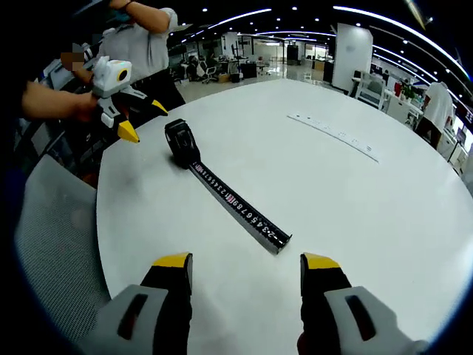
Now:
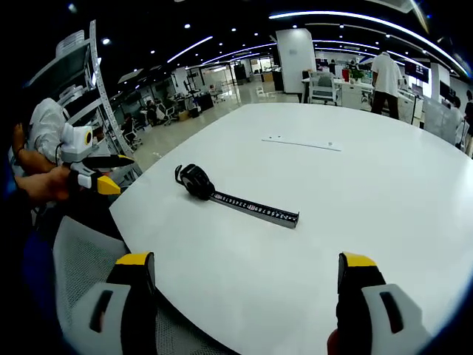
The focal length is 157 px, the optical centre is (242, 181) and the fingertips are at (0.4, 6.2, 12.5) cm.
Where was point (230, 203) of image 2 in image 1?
[209, 182]
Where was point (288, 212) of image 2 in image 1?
[277, 228]
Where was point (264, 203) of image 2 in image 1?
[249, 199]
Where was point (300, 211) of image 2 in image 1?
[293, 232]
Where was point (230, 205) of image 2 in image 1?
[208, 185]
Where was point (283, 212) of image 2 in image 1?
[269, 224]
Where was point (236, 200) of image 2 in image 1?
[216, 180]
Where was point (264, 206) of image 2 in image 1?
[247, 204]
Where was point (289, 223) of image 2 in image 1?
[271, 246]
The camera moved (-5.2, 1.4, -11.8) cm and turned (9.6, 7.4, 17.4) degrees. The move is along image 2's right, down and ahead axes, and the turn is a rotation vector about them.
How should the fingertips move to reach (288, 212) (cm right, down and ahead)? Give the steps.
Match in image 1: (277, 228)
Lens distortion: small
Without the rotation = (277, 228) rotated by (-9.6, -7.4, -17.4) degrees = (275, 246)
Disparity in y = 246 - 212 = 34 px
Pixels from centre = 246 - 181 = 65 px
Depth = (focal length · move down - pixels from centre · move ahead) / disparity = (157 · 1.4 - 65 · (-11.8)) / 34 = (219.8 - (-767)) / 34 = 986.8 / 34 = 29.0 cm
Right of the camera ≈ 8.9 cm
Down from the camera ≈ 6.1 cm
Offset = (right, down, depth) - fingertips = (8.9, 6.1, 29.0) - (0.4, 6.2, 12.5) = (8.5, -0.1, 16.5) cm
Is that point where the fingertips would close? no
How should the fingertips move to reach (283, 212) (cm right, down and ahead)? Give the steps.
Match in image 1: (269, 224)
Lens distortion: small
Without the rotation = (269, 224) rotated by (-9.6, -7.4, -17.4) degrees = (266, 245)
Disparity in y = 245 - 212 = 33 px
Pixels from centre = 245 - 181 = 64 px
Depth = (focal length · move down - pixels from centre · move ahead) / disparity = (157 · 1.4 - 64 · (-11.8)) / 33 = (219.8 - (-755.2)) / 33 = 975 / 33 = 29.5 cm
Right of the camera ≈ 8.0 cm
Down from the camera ≈ 6.1 cm
Offset = (right, down, depth) - fingertips = (8.0, 6.1, 29.5) - (0.4, 6.2, 12.5) = (7.6, -0.1, 17.0) cm
Is that point where the fingertips would close? no
